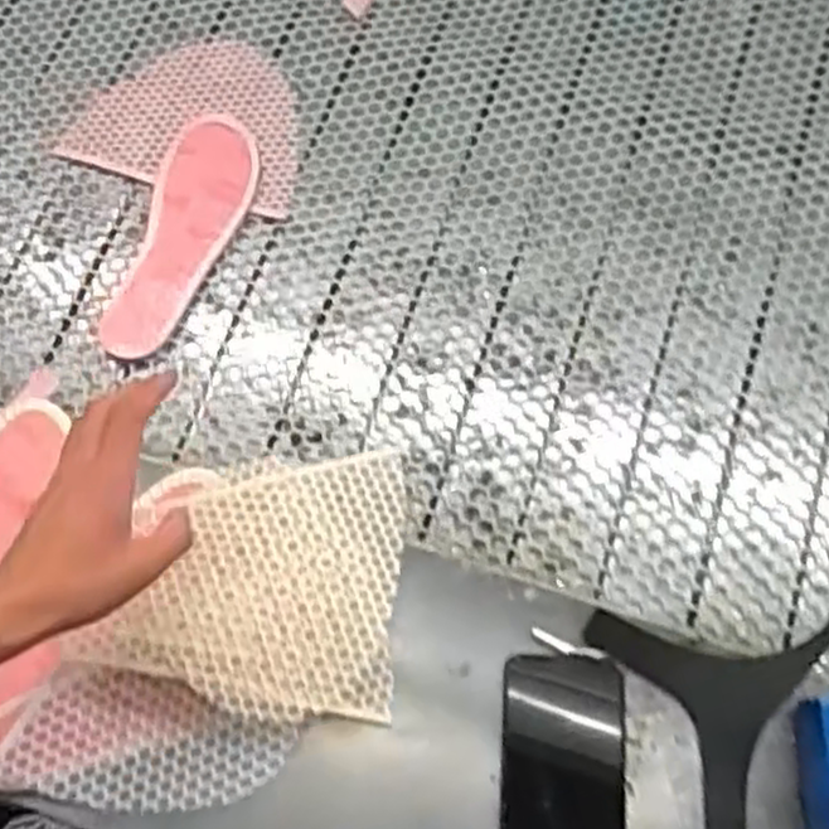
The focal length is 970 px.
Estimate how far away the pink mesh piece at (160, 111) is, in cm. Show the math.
Opposite edges: (66, 127), (294, 192)
Real size ≈ 20.8 cm
Size in pixels = sqrt((294 - 66)^2 + (192 - 127)^2) = 237 px
Depth = focal length * real size / size in pixels = 970 * 20.8 / 237 = 85.1 cm
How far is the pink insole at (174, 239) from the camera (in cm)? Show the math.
Opposite edges: (232, 118), (137, 362)
Real size ≈ 21.7 cm
Size in pixels = sqrt((232 - 137)^2 + (362 - 118)^2) = 262 px
Depth = focal length * real size / size in pixels = 970 * 21.7 / 262 = 80.3 cm
